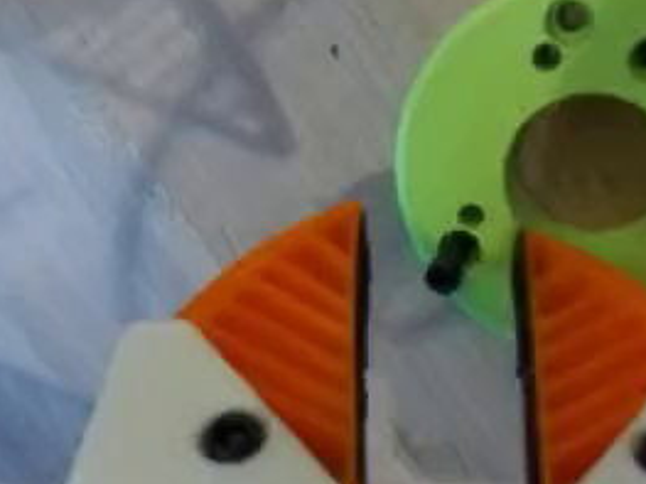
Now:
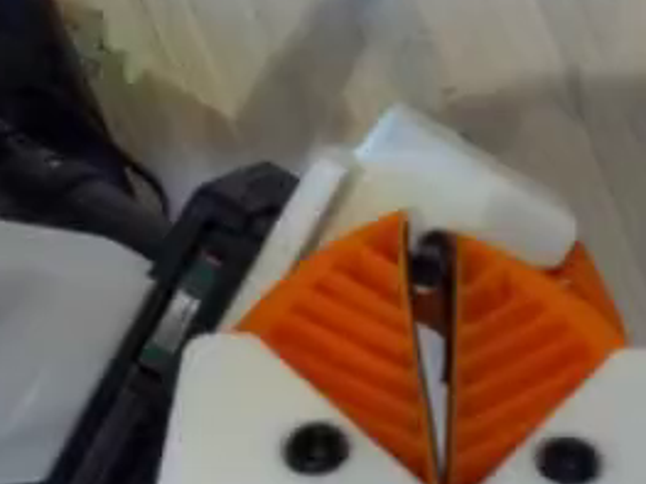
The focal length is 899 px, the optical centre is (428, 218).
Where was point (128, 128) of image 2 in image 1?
out of view
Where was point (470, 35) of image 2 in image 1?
out of view
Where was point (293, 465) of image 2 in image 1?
on the gripper
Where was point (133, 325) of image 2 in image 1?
out of view
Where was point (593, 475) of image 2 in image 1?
on the gripper
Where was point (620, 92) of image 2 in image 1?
out of view
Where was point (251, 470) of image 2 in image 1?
on the gripper
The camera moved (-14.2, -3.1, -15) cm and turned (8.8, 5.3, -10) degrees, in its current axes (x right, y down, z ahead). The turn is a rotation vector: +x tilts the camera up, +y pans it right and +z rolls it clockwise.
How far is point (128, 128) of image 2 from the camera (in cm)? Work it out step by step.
Same point in image 1: out of view, so can't triangulate
Depth by eye ≈ 40.0 cm
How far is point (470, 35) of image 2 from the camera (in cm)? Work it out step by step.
Same point in image 1: out of view, so can't triangulate
Depth by eye ≈ 37.1 cm
